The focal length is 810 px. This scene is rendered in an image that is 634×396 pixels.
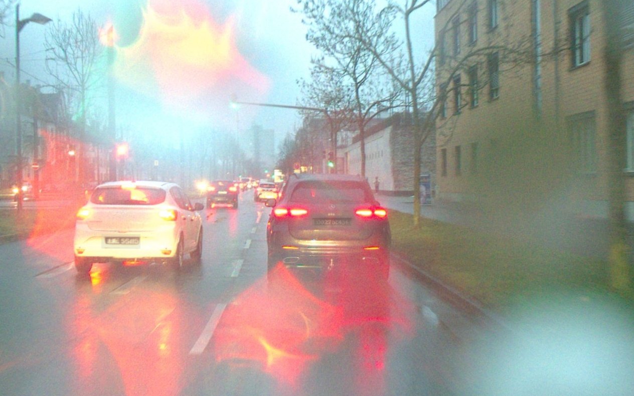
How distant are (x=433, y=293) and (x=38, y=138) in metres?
62.7

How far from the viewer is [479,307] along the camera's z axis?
31.6 ft

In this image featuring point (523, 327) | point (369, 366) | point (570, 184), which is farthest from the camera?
point (570, 184)

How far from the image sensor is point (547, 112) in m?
30.2

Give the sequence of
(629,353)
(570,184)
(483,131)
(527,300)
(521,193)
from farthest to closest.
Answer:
(483,131) > (521,193) > (570,184) > (527,300) > (629,353)

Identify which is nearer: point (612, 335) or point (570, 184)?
point (612, 335)

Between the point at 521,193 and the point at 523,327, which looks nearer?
the point at 523,327

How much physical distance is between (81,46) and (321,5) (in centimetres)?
1594

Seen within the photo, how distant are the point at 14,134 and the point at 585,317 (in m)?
65.9

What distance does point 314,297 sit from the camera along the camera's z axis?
37.0ft

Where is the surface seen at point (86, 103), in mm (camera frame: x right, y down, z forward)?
(-9815, -3881, 35069)

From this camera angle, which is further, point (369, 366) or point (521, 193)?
point (521, 193)

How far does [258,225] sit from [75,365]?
3.74 m

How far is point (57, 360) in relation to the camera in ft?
41.6

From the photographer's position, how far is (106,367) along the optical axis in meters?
12.6

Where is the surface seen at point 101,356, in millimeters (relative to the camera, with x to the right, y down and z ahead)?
(-3321, 2318, 12740)

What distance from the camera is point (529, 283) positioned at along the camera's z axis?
10.5 m

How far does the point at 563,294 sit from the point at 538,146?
926 inches

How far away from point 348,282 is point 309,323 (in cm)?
76

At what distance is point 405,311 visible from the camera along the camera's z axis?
36.9ft

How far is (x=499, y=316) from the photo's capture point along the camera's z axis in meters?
8.87

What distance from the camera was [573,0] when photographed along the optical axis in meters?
27.6

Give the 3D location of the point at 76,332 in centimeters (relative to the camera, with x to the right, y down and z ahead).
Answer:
(-369, 197, 1277)
